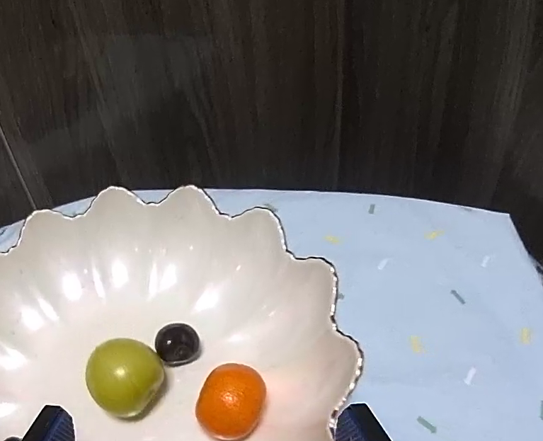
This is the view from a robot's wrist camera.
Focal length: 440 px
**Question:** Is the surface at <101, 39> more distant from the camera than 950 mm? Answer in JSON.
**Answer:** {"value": false}

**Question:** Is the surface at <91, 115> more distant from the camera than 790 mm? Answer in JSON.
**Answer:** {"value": false}

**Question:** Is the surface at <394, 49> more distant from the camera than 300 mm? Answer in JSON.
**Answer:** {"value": true}

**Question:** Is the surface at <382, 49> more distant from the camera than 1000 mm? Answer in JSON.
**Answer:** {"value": false}

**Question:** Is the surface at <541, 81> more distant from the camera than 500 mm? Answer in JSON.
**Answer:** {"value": false}

